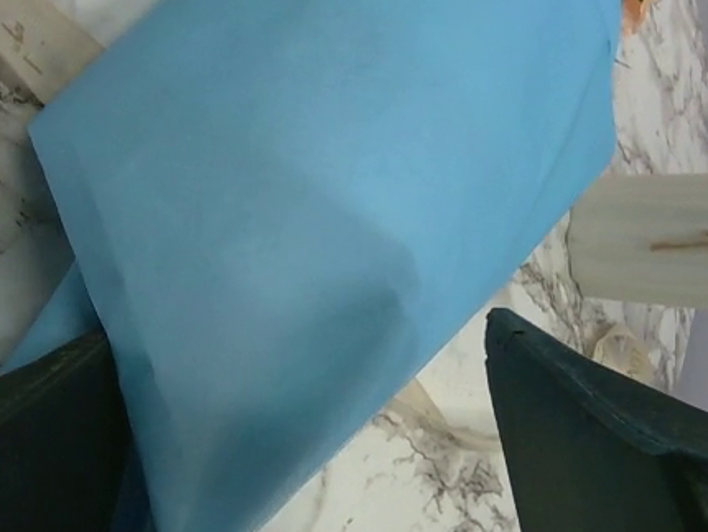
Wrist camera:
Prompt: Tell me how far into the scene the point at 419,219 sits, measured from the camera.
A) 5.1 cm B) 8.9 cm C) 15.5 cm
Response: C

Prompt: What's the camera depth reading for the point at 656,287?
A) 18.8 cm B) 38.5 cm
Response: B

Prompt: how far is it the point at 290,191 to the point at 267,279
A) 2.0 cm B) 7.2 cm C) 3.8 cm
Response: A

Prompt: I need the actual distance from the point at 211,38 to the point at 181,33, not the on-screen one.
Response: 0.7 cm.

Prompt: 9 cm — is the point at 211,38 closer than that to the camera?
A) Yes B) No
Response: B

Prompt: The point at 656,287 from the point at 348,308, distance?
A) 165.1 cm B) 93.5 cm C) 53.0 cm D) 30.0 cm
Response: D

